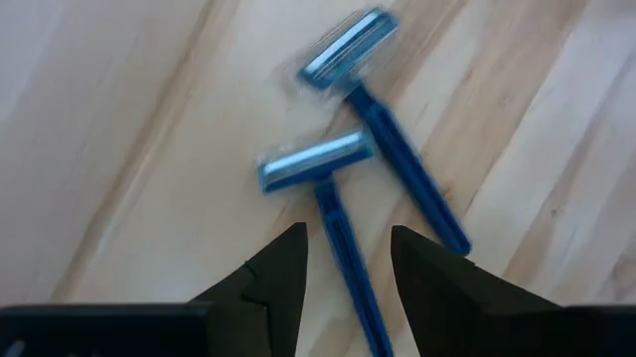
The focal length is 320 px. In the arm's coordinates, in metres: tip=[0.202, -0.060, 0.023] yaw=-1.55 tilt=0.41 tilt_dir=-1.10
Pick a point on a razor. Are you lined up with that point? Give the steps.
Razor: pixel (328, 198)
Going straight down, the gripper lands at: (329, 222)
Error right in the picture ≈ 0.000 m
Error up in the picture ≈ 0.010 m
Picture right, in the arm's axes = (cos(yaw), sin(yaw)) = (cos(-1.55), sin(-1.55)) = (0.021, -1.000)
Picture up, in the arm's axes = (-sin(yaw), cos(yaw)) = (1.000, 0.021)
Move = error right * picture right + error up * picture up = 0.000 * (0.021, -1.000) + 0.010 * (1.000, 0.021) = (0.010, 0.000) m
Target = tip + move = (0.202, -0.060) + (0.010, 0.000) = (0.212, -0.060) m
Distance to move = sqrt(0.010^2 + 0.000^2) = 0.010 m
Lined up (within 0.02 m)? 0.010 < 0.02, so yes
